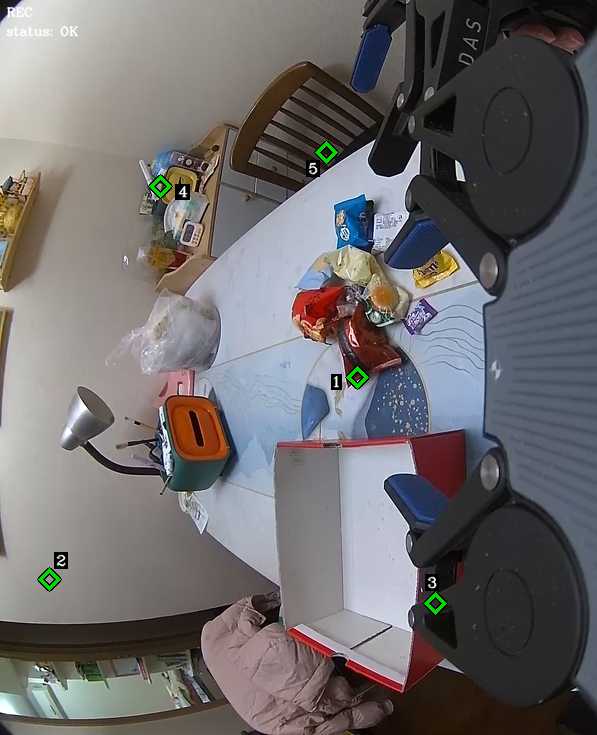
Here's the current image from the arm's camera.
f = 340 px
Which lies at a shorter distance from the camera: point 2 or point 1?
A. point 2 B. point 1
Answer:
B.
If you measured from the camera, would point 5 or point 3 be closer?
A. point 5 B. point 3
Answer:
B.
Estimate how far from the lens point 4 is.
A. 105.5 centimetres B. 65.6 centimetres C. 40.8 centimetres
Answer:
A.
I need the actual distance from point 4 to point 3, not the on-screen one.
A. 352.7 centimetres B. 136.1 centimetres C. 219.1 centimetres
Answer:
B.
